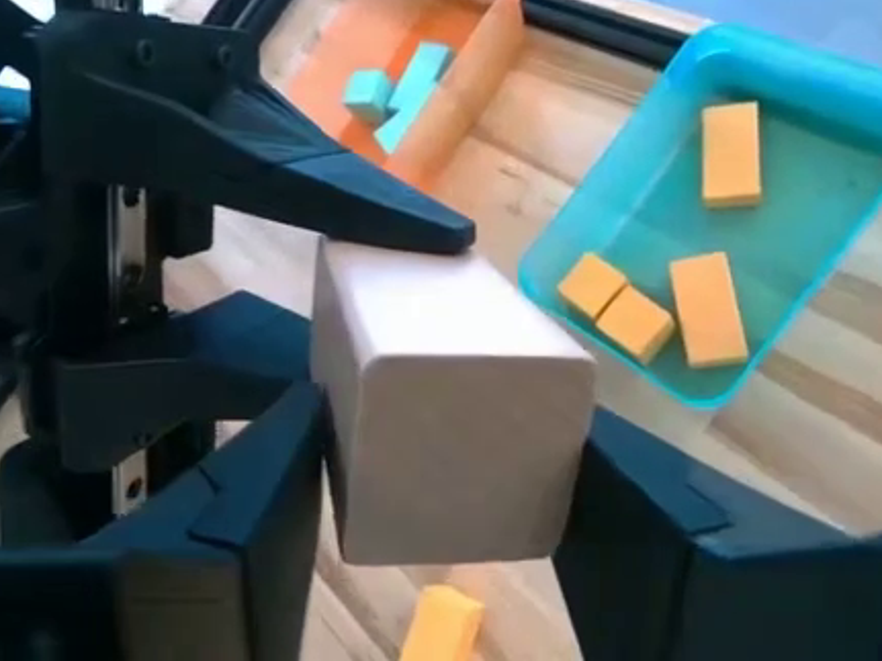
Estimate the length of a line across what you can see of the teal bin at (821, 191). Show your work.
Real size ~ 13.5 cm
Edge pixels: (633, 117), (832, 268)
Apparent size = sqrt((832 - 633)**2 + (268 - 117)**2) = 250 px
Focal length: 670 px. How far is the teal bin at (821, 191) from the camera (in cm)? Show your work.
Depth = focal length * real size / apparent size = 670 * 13.5 / 250 = 36.2 cm
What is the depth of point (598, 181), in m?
0.388
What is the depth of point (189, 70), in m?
0.136
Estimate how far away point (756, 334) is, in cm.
36.8
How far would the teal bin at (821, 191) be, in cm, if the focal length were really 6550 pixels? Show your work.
Depth = focal length * real size / apparent size = 6550 * 13.5 / 250 = 353.7 cm
